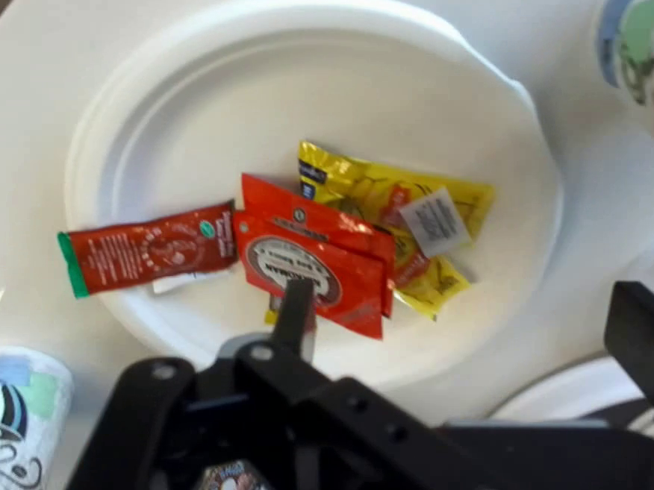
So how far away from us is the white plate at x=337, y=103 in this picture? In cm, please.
24.1 cm
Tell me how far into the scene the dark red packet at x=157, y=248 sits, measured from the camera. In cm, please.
26.2 cm
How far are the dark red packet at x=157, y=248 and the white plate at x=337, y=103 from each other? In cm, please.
10.8 cm
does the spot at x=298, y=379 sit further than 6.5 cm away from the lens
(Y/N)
Y
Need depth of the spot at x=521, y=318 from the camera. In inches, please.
12.6 in
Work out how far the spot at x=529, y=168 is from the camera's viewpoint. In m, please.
0.256 m
